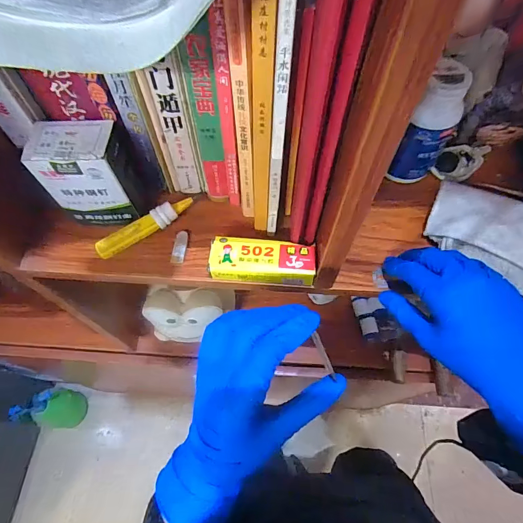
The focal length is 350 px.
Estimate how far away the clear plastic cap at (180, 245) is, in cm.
36.3
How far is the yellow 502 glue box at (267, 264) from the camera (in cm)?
34.0
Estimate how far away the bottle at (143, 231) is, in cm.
36.4
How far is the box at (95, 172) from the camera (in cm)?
34.2
